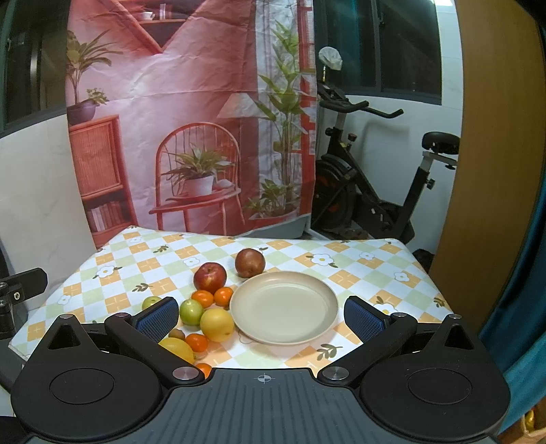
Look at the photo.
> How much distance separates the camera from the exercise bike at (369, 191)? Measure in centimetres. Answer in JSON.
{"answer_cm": 126.7}
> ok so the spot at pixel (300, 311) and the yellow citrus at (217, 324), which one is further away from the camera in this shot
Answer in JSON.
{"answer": "spot at pixel (300, 311)"}
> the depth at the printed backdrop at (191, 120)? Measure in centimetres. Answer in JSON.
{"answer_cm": 96.0}
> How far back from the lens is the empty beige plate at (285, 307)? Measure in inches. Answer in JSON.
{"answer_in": 18.3}
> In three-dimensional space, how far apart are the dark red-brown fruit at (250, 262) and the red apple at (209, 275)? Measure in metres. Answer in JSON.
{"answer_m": 0.093}
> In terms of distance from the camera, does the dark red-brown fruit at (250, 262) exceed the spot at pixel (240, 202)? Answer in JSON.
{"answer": false}
